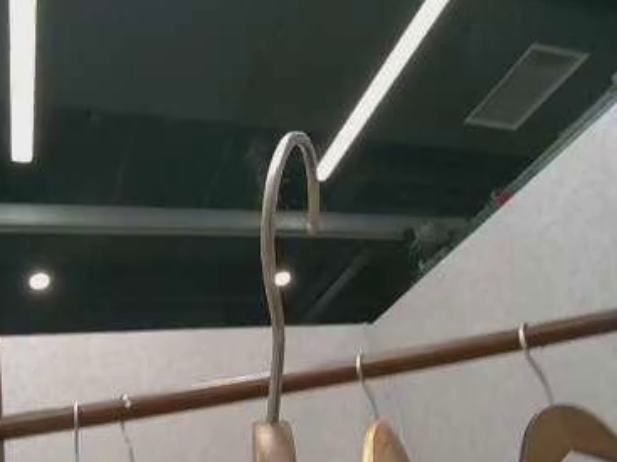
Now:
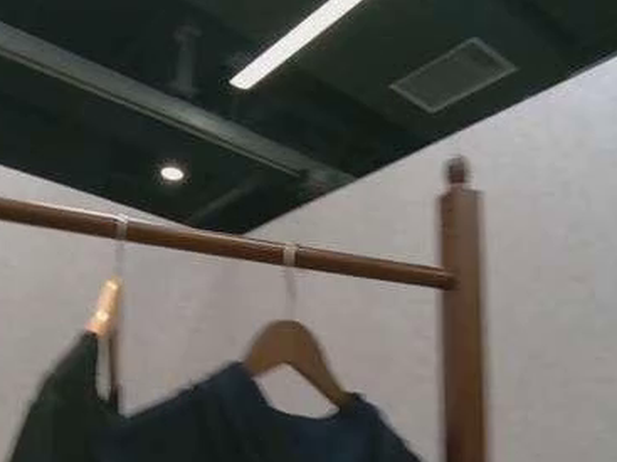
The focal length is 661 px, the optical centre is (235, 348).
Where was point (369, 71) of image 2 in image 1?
[439, 116]
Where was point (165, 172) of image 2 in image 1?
[275, 280]
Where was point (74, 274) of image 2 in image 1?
[240, 407]
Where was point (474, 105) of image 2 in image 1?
[557, 104]
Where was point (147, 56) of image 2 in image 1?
[226, 185]
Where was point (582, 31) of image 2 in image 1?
out of view
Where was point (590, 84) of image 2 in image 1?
out of view
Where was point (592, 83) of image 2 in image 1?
out of view
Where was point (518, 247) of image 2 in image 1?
out of view
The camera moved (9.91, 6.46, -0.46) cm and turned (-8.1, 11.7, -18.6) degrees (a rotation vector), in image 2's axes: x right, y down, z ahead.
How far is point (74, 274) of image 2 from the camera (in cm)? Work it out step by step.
Match in image 1: (240, 407)
Lens distortion: small
With the camera's turn undone = (240, 407) rotated by (8.1, -11.7, 18.6) degrees = (101, 291)
Parallax in x = 101 - 74 = 27 px
Pixels from centre = 101 - 235 = -134 px
Depth = (focal length * move right - pixels from centre * move ahead) / parallax = (661 * 9.91 - (-134) * (-0.46)) / 27 = (6550.51 - 61.64) / 27 = 6488.87 / 27 = 240.3 cm
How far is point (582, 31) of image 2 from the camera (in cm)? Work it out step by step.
Match in image 1: out of view, so can't triangulate
Depth: about 360.2 cm
